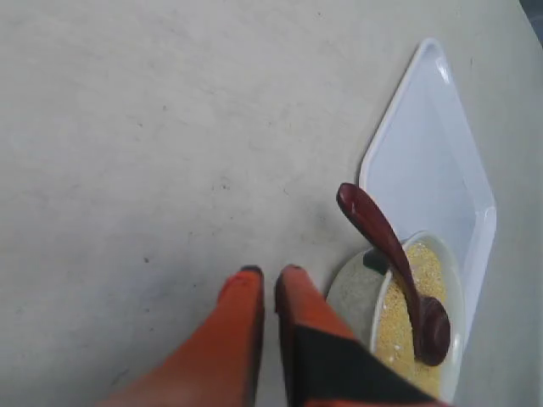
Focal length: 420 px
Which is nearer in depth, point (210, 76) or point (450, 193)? Point (210, 76).
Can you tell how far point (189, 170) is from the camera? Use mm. 190 mm.
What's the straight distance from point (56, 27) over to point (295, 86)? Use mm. 132 mm.
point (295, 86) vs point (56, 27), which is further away Point (295, 86).
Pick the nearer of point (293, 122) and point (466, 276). Point (293, 122).
